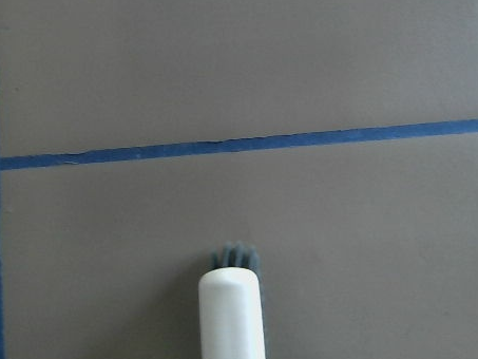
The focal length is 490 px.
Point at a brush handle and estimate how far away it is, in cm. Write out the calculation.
Position in the image: (230, 312)
Edges: (201, 323), (262, 319)
Apparent size = √((262 - 201)² + (323 - 319)²) = 61 px
Real size ≈ 4.0 cm
Distance from the camera = focal length · real size / apparent size = 490 · 4.0 / 61 = 32.1 cm
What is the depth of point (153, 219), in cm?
37.4
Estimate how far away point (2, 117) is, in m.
0.381
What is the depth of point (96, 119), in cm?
37.9
